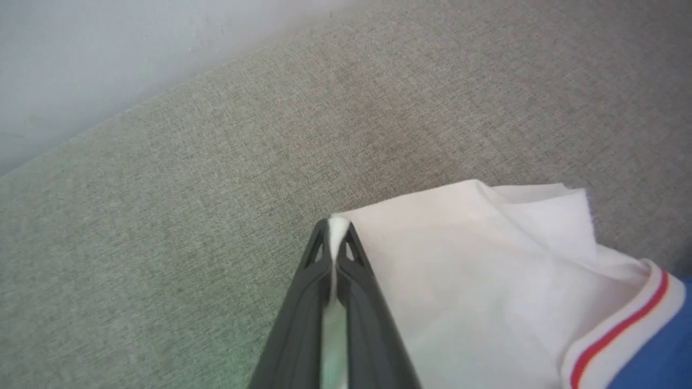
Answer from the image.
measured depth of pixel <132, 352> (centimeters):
10.9
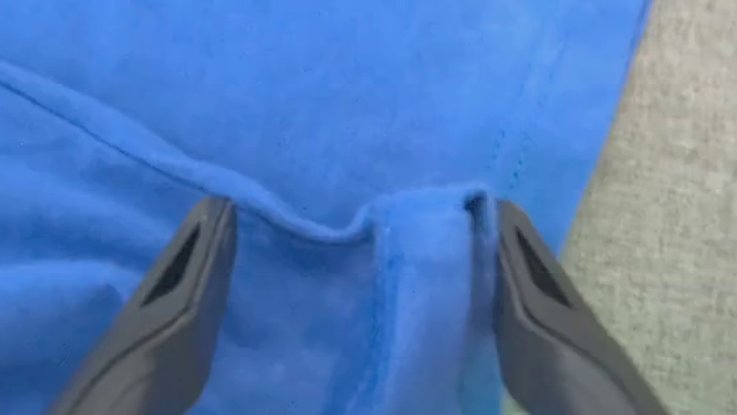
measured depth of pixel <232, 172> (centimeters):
11.2
